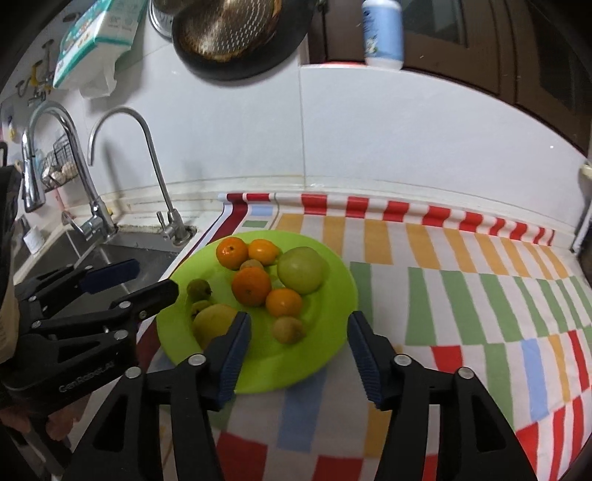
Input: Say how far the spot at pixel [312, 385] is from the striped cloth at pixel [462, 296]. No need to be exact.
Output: 8 inches
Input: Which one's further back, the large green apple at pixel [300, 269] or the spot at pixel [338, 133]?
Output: the spot at pixel [338, 133]
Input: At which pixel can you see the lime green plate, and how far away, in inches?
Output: [333, 303], 9 inches
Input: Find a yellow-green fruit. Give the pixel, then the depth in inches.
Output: [212, 324], 7 inches
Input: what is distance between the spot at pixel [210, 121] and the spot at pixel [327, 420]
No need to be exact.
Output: 17 inches
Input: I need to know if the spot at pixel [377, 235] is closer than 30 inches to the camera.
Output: yes
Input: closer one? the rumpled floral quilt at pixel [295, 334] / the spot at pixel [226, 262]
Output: no rumpled floral quilt visible
